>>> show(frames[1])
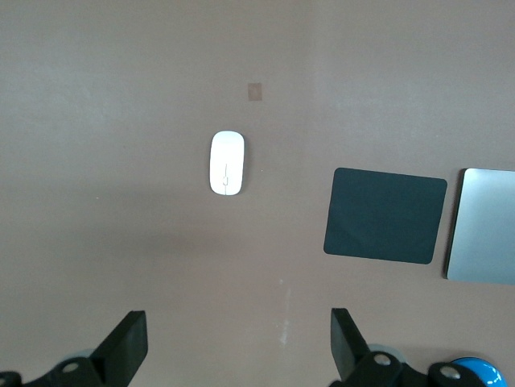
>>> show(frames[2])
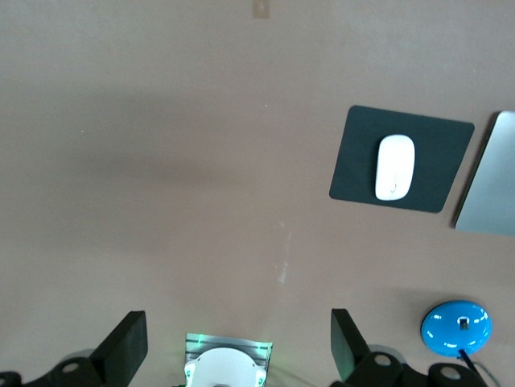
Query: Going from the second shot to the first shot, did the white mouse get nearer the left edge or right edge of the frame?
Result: left edge
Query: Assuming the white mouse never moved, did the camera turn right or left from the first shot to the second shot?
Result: left
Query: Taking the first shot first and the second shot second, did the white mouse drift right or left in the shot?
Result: right
